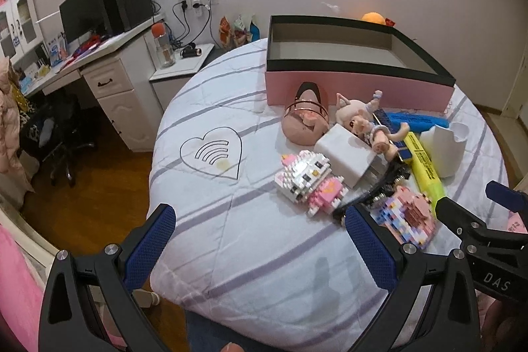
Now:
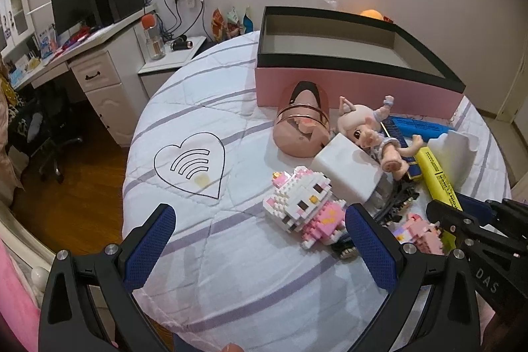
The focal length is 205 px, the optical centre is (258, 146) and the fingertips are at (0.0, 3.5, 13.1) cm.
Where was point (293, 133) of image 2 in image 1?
[298, 126]
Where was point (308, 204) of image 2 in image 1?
[310, 177]
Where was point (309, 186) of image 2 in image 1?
[312, 163]
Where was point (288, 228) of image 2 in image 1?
[295, 198]
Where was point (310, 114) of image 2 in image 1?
[312, 108]
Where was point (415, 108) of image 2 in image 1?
[409, 102]
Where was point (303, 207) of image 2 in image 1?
[307, 179]
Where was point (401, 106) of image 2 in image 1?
[396, 101]
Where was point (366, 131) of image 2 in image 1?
[358, 119]
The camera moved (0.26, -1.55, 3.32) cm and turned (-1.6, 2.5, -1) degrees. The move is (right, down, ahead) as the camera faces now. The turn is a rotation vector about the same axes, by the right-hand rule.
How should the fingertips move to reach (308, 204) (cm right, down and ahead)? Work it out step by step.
In image 1: (310, 177)
Lens distortion: small
Corrected for the turn = (310, 177) rotated by (1.6, -2.5, 1) degrees = (300, 172)
Parallax in y = 172 - 204 = -32 px
Pixels from centre = 172 - 146 = 26 px
Depth = (focal length * move down - pixels from centre * move ahead) / parallax = (205 * (-1.55) - 26 * 3.32) / (-32) = (-317.75 - 86.32) / (-32) = -404.07 / (-32) = 12.6 cm
Right of the camera: about 3.2 cm
Down from the camera: about 3.8 cm
Offset = (right, down, depth) - fingertips = (3.2, 3.8, 12.6) - (0.0, 3.5, 13.1) = (3.2, 0.3, -0.5) cm
Between the fingers? maybe
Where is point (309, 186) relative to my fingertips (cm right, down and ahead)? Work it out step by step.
In image 1: (312, 163)
Lens distortion: small
Corrected for the turn = (312, 163) rotated by (1.6, -2.5, 1) degrees = (302, 158)
Parallax in y = 158 - 186 = -28 px
Pixels from centre = 158 - 146 = 12 px
Depth = (focal length * move down - pixels from centre * move ahead) / parallax = (205 * (-1.55) - 12 * 3.32) / (-28) = (-317.75 - 39.84) / (-28) = -357.59 / (-28) = 12.8 cm
Right of the camera: about 3.3 cm
Down from the camera: about 2.6 cm
Offset = (right, down, depth) - fingertips = (3.3, 2.6, 12.8) - (0.0, 3.5, 13.1) = (3.3, -0.9, -0.3) cm
Between the fingers? maybe
